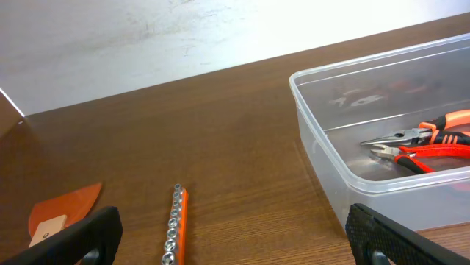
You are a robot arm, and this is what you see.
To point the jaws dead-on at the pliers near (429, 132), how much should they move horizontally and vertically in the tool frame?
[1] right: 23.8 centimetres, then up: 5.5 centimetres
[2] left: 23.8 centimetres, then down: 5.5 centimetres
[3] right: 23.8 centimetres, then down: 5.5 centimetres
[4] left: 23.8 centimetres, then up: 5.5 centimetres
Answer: 3
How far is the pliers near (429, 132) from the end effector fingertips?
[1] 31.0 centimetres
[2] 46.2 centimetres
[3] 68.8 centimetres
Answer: 1
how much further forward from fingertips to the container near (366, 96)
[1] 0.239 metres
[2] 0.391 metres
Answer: 1
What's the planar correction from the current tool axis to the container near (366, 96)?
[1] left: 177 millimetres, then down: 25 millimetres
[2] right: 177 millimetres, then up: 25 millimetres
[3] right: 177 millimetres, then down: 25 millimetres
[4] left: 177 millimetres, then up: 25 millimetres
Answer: 3
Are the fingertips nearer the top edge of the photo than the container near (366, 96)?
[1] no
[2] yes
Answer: 1
